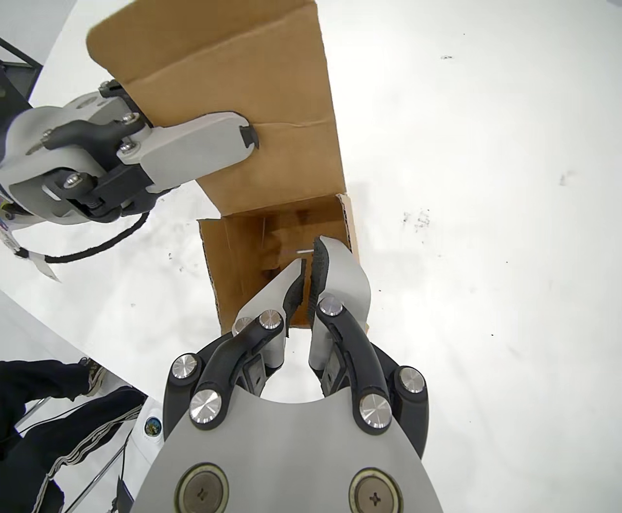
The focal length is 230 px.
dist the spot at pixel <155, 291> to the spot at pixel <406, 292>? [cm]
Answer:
Around 26.4 cm.
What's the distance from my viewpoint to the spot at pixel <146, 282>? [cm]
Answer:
Around 26.9 cm.
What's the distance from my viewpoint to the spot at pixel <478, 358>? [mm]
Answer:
Around 194 mm.
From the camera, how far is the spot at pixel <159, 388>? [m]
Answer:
Around 0.261 m.
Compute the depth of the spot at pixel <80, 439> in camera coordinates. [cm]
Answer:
Around 62.1 cm.
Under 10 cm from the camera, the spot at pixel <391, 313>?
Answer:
No.
